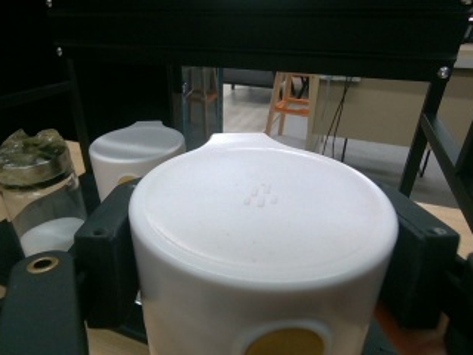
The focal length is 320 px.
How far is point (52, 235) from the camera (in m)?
0.26
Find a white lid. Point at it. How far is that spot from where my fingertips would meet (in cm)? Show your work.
Where the fingertips would meet: at (247, 196), depth ≈ 11.2 cm
White lid: at (254, 212), depth ≈ 6.0 cm
Ahead = object depth - fingertip depth = 6.0 - 11.2 = -5.2 cm
Right of the fingertips ≈ -0.3 cm
Down from the fingertips ≈ 0.0 cm
Straight-line distance = √(ahead² + right² + down²) = √((-5.2)² + (-0.3)² + 0.0²) = 5.2 cm
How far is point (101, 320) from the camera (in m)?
0.07
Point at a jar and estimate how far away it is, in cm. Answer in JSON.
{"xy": [34, 178], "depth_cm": 23.3}
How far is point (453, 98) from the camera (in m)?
1.30
